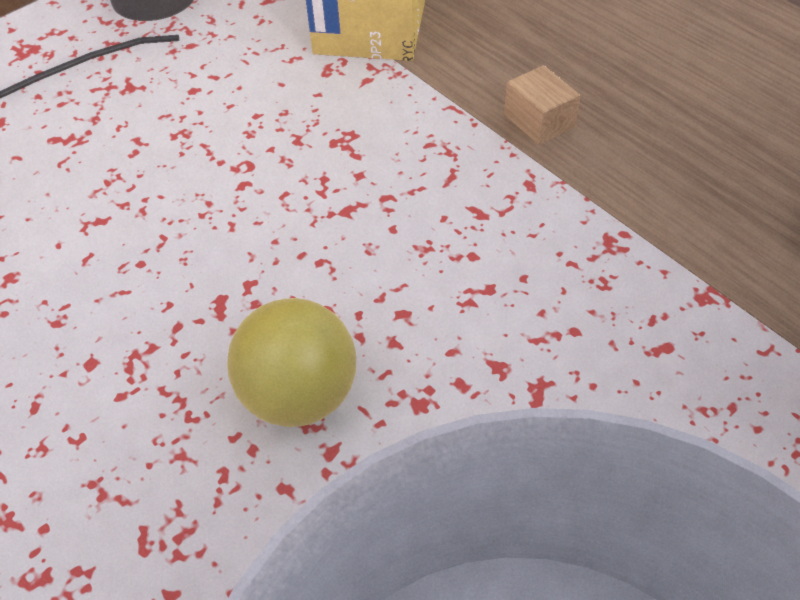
[request] Give the range difference of the ball at (291, 362) relative to point (646, 457).
[reply] 8.1 cm
[request] Give the range difference of the block at (541, 104) relative to point (303, 572).
[reply] 21.7 cm
[request] Give the range difference of point (158, 2) relative to point (673, 567).
[reply] 26.3 cm
